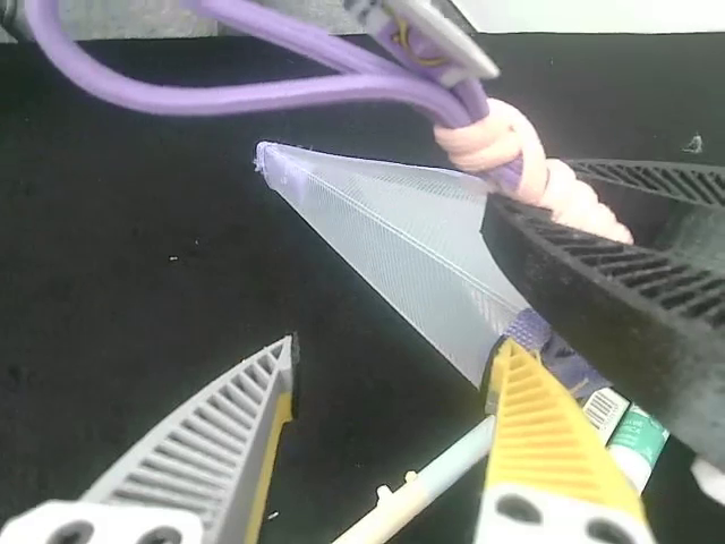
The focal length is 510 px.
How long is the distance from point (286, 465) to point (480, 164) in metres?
0.169

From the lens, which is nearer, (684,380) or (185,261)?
(684,380)

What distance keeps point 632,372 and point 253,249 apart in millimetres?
245

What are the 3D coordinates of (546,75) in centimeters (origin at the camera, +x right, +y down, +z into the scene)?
(18.3, -17.6, 48.0)

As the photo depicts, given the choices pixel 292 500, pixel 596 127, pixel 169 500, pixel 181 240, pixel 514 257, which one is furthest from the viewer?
pixel 596 127

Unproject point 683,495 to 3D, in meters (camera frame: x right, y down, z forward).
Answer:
(0.158, 0.109, 0.242)

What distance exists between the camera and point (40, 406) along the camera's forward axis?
238mm

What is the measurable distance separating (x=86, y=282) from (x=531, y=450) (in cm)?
26.4

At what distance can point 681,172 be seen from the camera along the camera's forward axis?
126 mm

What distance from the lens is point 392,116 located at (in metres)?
0.423

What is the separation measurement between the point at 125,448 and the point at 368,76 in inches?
7.83

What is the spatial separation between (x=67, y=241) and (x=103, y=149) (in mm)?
88

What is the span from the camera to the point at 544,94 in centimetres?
46.4

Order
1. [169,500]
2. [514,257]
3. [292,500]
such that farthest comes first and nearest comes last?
[292,500], [514,257], [169,500]

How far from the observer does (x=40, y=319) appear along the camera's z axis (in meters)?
0.268

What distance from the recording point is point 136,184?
1.118 feet

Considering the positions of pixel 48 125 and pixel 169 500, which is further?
pixel 48 125

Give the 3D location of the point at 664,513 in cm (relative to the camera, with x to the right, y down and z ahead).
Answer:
(14.5, 11.4, 23.6)

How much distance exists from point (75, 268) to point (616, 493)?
0.290 m

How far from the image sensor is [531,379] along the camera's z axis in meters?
0.112

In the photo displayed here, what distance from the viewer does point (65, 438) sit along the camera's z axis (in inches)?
9.04

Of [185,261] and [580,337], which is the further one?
[185,261]

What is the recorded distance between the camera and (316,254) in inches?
12.42
